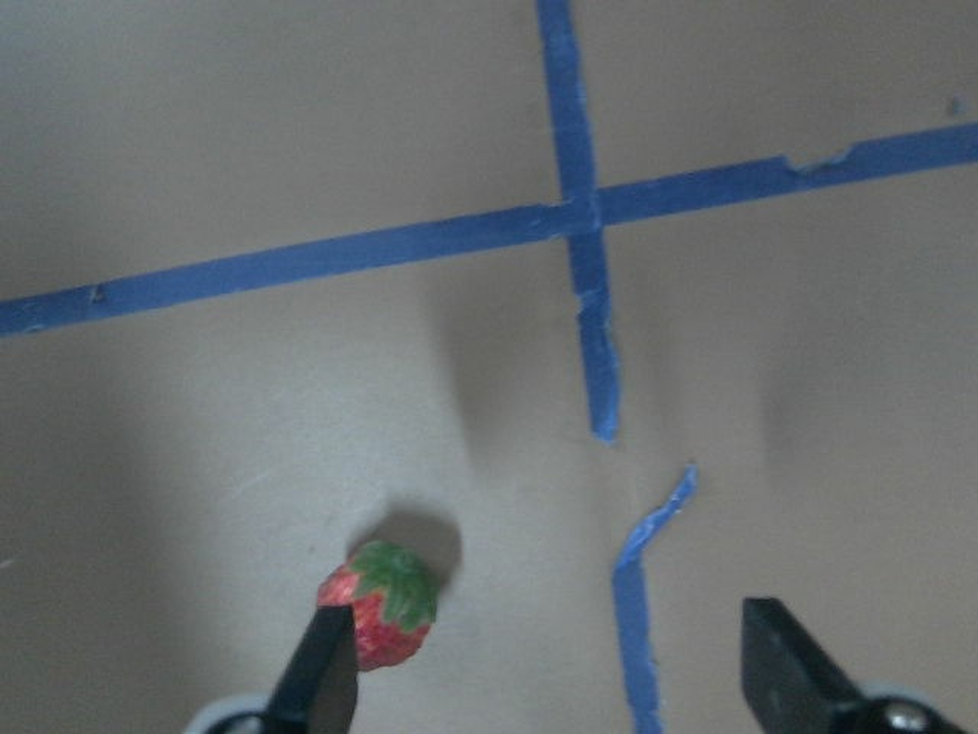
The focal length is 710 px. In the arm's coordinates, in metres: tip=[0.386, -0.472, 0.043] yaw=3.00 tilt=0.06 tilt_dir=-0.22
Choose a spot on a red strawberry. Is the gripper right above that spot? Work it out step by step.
Red strawberry: at (388, 587)
Going straight down, the gripper lands at: (544, 554)
Gap right in the picture ≈ -0.041 m
Gap up in the picture ≈ -0.001 m
Picture right, in the arm's axes = (cos(yaw), sin(yaw)) = (cos(3.00), sin(3.00)) = (-0.990, 0.141)
Picture up, in the arm's axes = (-sin(yaw), cos(yaw)) = (-0.141, -0.990)
Move = gap right × picture right + gap up × picture up = -0.041 × (-0.990, 0.141) + (-0.001) × (-0.141, -0.990) = (0.041, -0.005) m
Target = tip + move = (0.386, -0.472) + (0.041, -0.005) = (0.427, -0.477) m
Distance to move = √(0.041² + (-0.005)²) = 0.041 m
Lined up (within 0.02 m)? 0.041 ≥ 0.02, so no
